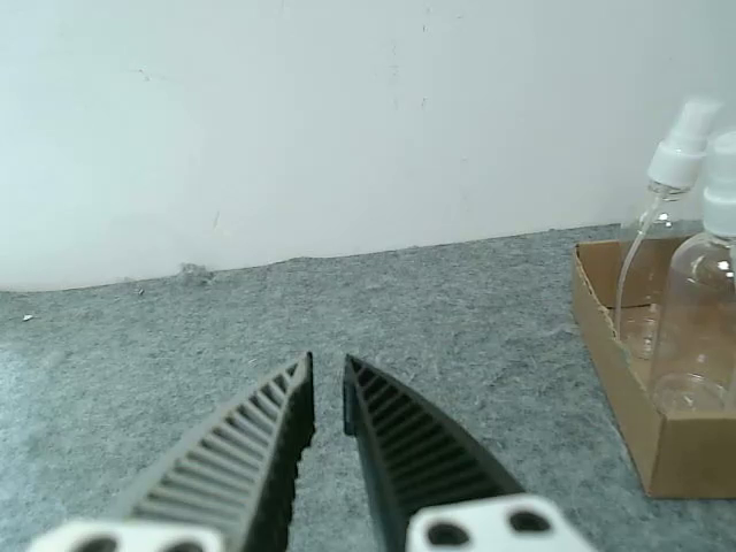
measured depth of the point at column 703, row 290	24 cm.
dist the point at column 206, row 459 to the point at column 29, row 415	34 cm.
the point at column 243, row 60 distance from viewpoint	42 cm.
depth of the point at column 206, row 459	9 cm.
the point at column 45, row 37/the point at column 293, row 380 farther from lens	The point at column 45, row 37.
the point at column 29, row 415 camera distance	36 cm.
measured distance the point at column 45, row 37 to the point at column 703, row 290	48 cm.
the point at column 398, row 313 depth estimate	40 cm.
